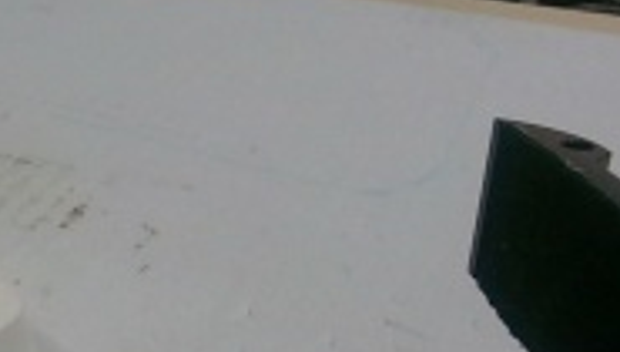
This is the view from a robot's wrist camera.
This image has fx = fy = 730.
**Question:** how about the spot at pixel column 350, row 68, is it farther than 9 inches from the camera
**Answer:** Yes.

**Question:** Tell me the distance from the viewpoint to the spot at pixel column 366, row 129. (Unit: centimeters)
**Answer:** It's 33.7 centimeters away.

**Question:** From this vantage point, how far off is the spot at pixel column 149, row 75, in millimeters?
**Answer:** Its depth is about 375 millimeters.

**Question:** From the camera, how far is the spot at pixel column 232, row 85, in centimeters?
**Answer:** Close to 36.8 centimeters.

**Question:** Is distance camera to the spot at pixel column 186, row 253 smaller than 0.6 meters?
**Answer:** Yes.

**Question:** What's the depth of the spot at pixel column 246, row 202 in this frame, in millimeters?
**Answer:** About 285 millimeters.

